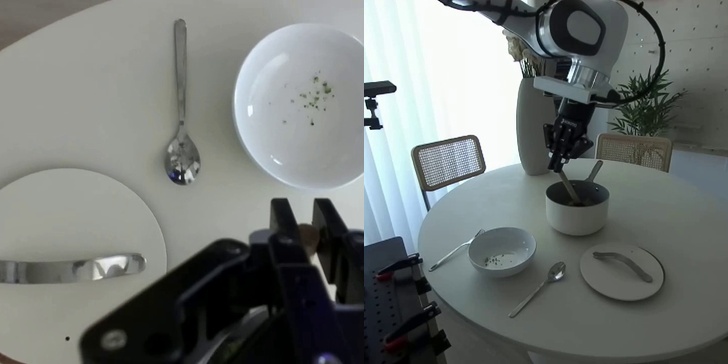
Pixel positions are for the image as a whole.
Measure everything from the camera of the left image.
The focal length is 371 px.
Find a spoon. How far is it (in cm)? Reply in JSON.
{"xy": [182, 159], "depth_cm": 40.0}
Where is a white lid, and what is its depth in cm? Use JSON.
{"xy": [58, 217], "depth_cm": 38.9}
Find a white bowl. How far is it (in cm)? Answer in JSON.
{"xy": [261, 137], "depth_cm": 42.7}
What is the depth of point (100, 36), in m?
0.404
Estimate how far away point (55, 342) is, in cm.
38.5
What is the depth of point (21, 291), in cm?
37.9
